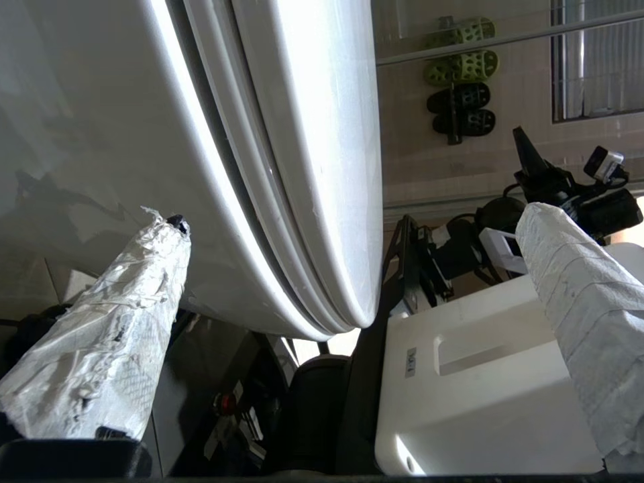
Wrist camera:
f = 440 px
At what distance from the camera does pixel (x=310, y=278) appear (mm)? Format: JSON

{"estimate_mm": 241}

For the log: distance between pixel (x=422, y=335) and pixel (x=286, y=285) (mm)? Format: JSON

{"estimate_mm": 238}

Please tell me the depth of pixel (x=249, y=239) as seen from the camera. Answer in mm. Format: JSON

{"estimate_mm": 213}

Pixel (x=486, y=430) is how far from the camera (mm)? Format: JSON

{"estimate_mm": 336}

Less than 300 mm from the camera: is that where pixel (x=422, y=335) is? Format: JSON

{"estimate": false}

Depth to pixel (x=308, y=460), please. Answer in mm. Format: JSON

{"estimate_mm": 413}

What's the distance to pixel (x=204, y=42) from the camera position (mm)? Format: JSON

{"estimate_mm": 157}

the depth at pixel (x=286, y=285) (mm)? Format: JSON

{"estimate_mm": 244}

